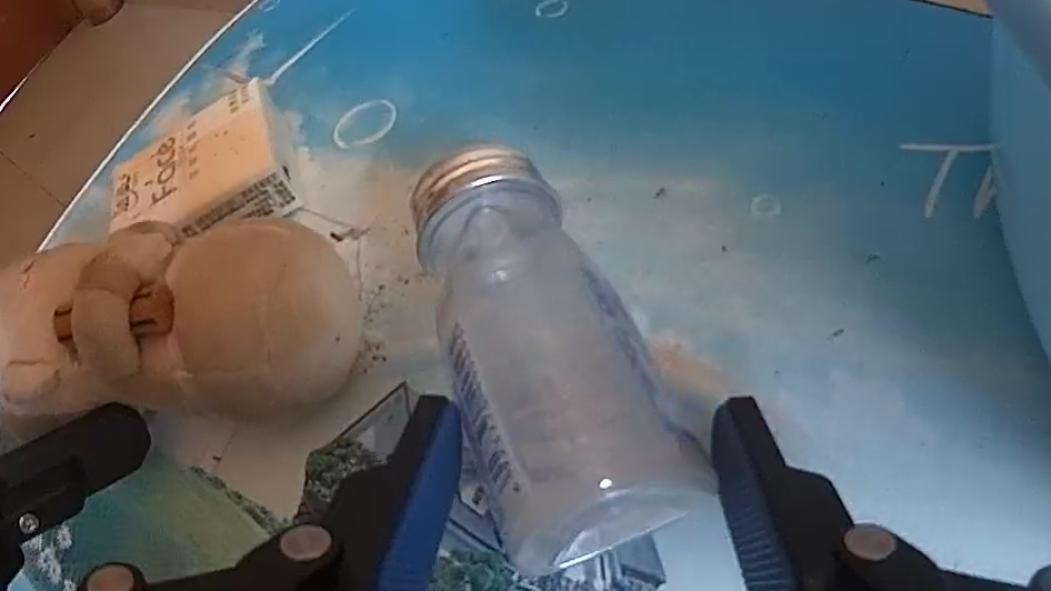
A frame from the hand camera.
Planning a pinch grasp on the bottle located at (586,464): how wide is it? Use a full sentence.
The breadth of the bottle located at (586,464) is about 3.4 centimeters.
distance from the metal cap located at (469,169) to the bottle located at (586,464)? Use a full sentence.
From the metal cap located at (469,169) to the bottle located at (586,464) it is 6.7 centimeters.
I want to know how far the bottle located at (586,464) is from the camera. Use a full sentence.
From the viewpoint of this photo, the bottle located at (586,464) is 10.2 centimeters away.
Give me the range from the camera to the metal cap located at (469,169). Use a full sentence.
In camera coordinates, the metal cap located at (469,169) has a depth of 14.0 centimeters.
